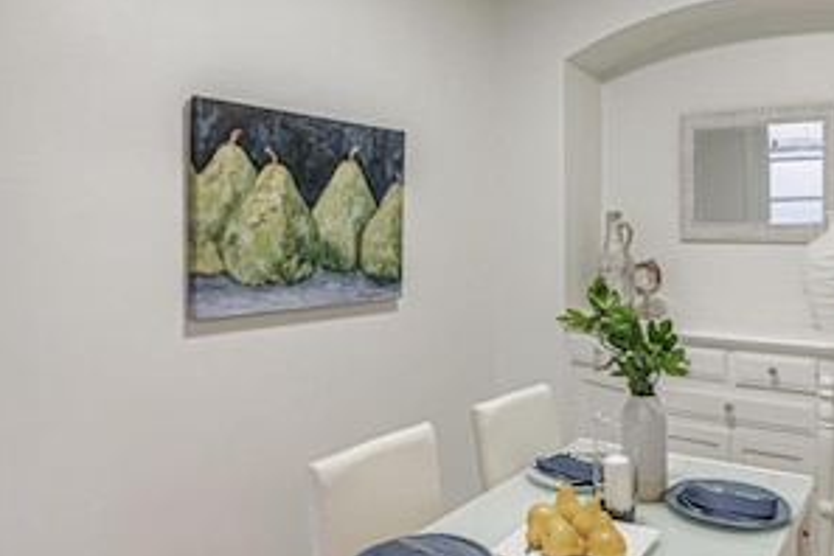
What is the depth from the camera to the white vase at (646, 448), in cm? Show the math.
Opposite edges: (643, 395), (645, 502)
Real size parallel to the image plane ~ 25.4 cm
Size in the image = sqrt((645 - 643)**2 + (502 - 395)**2) = 107 px
Focal length ~ 750 px
Depth = focal length * real size / size in the image = 750 * 25.4 / 107 = 178.0 cm
